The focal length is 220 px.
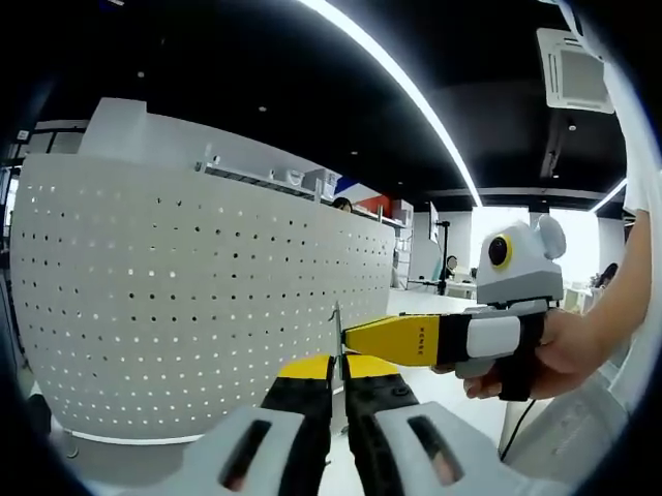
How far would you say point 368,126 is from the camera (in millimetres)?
2561

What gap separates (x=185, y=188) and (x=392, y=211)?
201.60 inches

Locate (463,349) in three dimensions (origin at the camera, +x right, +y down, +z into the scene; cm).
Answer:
(6.6, 5.0, 8.9)

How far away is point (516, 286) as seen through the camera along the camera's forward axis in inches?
4.49

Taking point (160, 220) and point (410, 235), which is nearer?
point (160, 220)

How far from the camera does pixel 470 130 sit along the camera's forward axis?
2.304 meters

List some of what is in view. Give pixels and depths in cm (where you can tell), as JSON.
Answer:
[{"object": "thin mounting plate", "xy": [337, 322]}, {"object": "curved white perforated wall", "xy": [197, 300], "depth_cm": 21.1}]

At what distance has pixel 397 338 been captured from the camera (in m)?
0.101

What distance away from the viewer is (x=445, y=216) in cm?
523.2

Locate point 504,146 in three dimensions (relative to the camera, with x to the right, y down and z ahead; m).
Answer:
(2.718, -1.697, 2.388)

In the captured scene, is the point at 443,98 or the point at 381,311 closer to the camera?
the point at 381,311

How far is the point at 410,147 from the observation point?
2992mm

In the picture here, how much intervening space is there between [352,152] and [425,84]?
5.511ft

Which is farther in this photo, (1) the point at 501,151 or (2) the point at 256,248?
(1) the point at 501,151

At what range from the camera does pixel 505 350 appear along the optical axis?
0.081 m

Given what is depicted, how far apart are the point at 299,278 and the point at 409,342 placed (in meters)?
0.238

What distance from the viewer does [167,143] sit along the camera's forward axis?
69.46 inches

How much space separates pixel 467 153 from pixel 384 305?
3.631 metres
